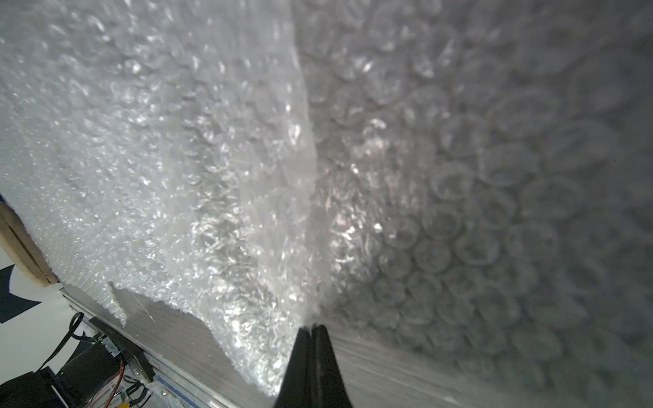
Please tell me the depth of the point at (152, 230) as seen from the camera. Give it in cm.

13.0cm from the camera.

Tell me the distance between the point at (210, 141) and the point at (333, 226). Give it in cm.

The distance is about 5.1cm.

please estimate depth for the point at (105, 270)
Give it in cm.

22.7cm from the camera.

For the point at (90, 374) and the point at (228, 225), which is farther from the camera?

Looks like the point at (90, 374).

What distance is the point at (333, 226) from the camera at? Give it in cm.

Approximately 7.9cm.

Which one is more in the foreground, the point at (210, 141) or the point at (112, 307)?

The point at (210, 141) sits closer.

